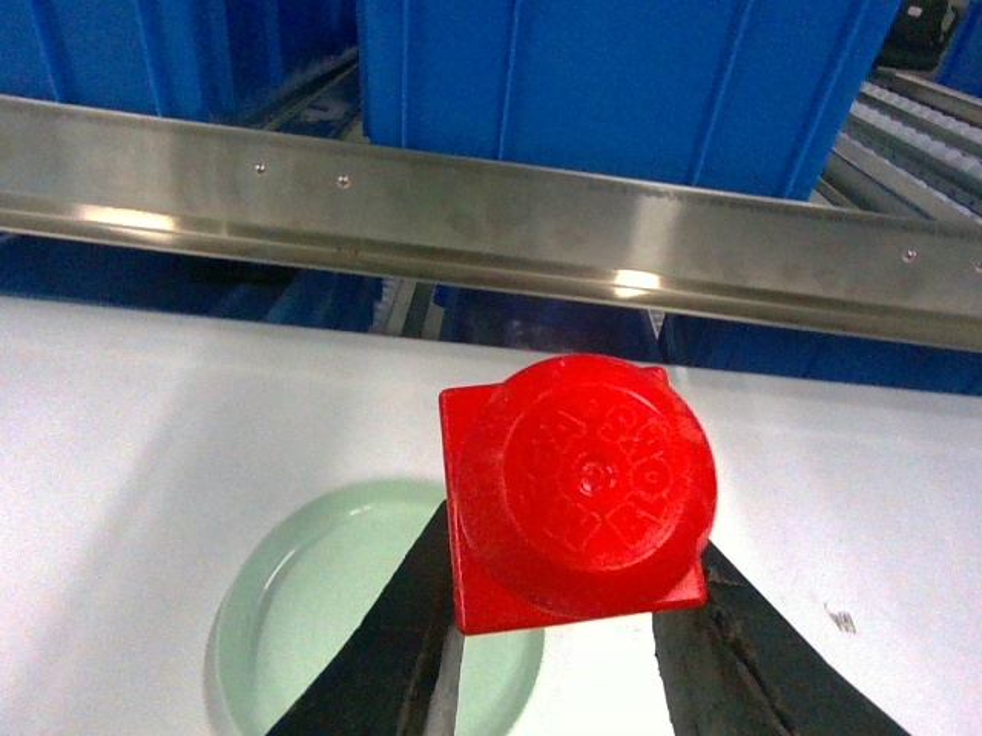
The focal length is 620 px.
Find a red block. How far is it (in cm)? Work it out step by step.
Pixel: (580, 476)
Edge pixels: (568, 356), (592, 618)
Apparent size = √((592 − 568)² + (618 − 356)²) = 263 px
Actual size ≈ 3.0 cm
Distance = focal length × actual size ÷ apparent size = 620 × 3.0 ÷ 263 = 7.1 cm
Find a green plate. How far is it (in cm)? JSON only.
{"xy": [309, 583], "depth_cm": 37.5}
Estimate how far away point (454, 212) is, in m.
0.432
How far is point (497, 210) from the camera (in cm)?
43.1
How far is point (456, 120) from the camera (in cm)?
40.2
